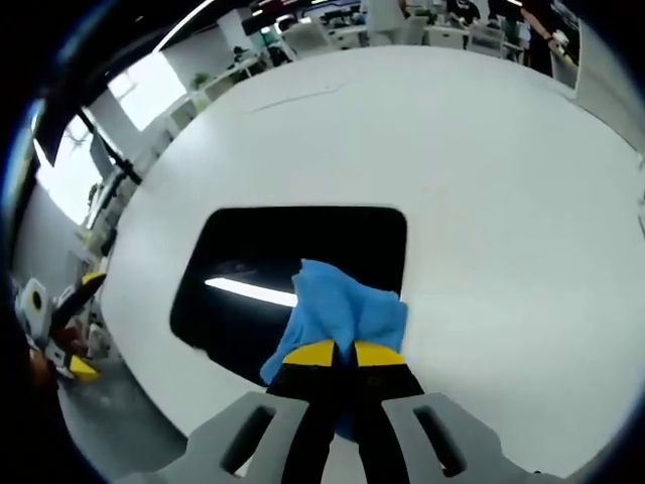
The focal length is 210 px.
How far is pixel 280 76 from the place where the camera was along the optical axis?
57.6cm

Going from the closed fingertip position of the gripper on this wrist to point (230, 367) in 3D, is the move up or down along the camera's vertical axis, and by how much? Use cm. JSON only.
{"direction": "down", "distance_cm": 4.5}

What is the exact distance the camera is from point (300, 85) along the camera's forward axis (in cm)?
42.9

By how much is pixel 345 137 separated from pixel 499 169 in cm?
19.2

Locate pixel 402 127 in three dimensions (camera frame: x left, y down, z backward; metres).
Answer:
(-0.089, -0.154, -0.233)

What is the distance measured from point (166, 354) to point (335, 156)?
12.13 inches

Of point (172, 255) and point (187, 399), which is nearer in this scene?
point (187, 399)

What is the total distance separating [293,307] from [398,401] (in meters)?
0.111

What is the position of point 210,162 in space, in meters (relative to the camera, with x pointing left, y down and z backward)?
(0.235, -0.161, -0.331)

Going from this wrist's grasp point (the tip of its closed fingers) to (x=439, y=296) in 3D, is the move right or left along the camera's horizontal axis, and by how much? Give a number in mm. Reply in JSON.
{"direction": "right", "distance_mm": 64}

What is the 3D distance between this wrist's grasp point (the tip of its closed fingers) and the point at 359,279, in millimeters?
40

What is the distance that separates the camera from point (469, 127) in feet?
0.685

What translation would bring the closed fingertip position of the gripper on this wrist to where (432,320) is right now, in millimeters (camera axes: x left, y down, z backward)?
(-56, -5, -1)

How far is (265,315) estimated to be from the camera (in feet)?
0.514

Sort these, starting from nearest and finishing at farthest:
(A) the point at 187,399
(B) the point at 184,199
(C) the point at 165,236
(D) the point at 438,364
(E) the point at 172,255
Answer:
(D) the point at 438,364 → (A) the point at 187,399 → (E) the point at 172,255 → (C) the point at 165,236 → (B) the point at 184,199

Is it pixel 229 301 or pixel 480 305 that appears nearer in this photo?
pixel 480 305

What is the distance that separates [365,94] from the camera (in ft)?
1.010

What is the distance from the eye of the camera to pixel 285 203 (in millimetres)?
214

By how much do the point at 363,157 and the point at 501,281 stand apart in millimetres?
185

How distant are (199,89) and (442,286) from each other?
4.266m

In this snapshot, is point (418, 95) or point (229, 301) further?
point (418, 95)

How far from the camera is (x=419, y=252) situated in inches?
6.04

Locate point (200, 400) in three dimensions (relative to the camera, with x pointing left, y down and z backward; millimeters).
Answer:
(129, 148, -133)

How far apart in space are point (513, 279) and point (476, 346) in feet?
0.201

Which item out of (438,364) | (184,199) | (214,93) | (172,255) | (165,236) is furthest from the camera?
(214,93)

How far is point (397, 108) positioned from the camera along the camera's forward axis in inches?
10.24

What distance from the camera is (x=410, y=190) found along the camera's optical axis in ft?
0.600
